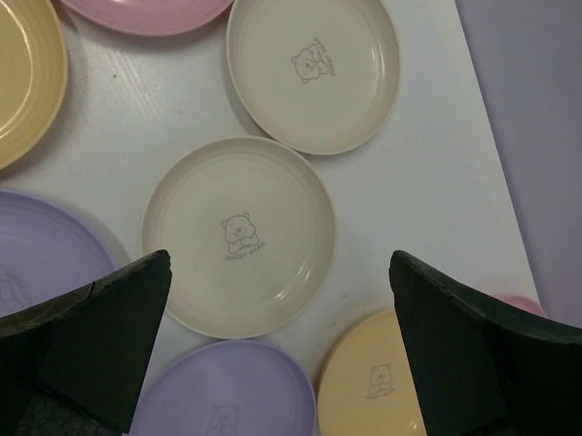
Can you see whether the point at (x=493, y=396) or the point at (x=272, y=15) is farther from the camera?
The point at (x=272, y=15)
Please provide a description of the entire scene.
Several round plates in cream, purple, pink and yellowish tones are spread across a pale surface. Some of the plates bear a small printed bear design. Two dark gripper fingers extend into the view from the lower left and lower right.
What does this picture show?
The picture shows a collection of round, pastel-coloured plates on a light surface, viewed from above between two dark gripper fingers.
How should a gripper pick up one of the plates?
Grasp it gently by the rim.
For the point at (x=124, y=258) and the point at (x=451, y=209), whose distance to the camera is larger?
The point at (x=451, y=209)
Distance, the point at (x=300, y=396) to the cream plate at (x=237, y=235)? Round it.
0.19 m
